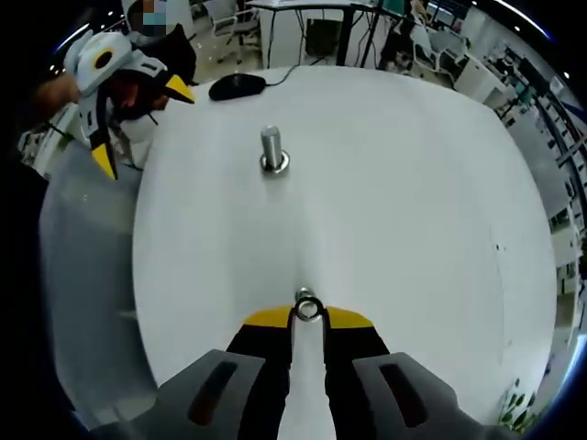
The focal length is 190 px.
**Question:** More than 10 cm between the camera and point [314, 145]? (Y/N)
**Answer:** Y

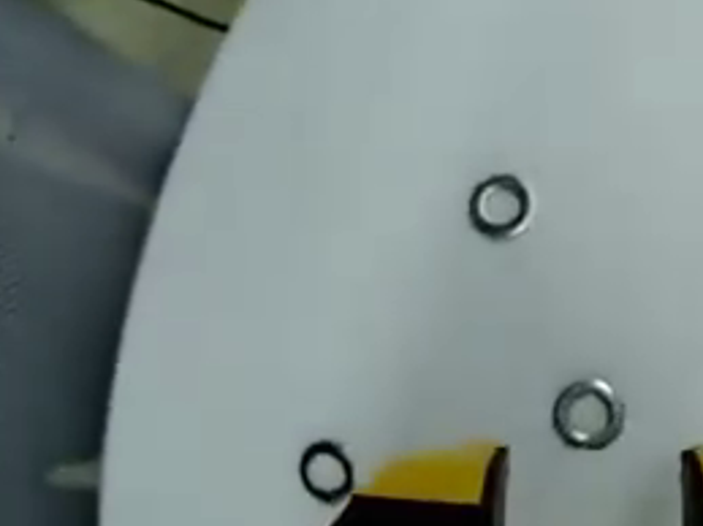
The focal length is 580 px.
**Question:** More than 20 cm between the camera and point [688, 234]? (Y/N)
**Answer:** N

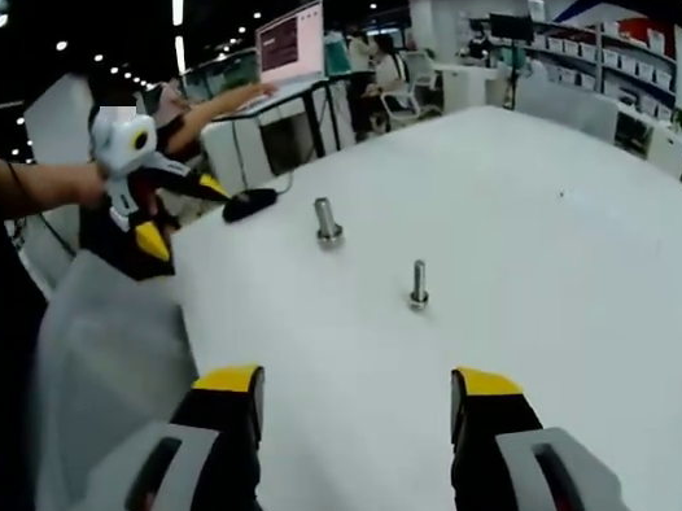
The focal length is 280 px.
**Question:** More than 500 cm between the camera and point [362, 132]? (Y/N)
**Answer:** N

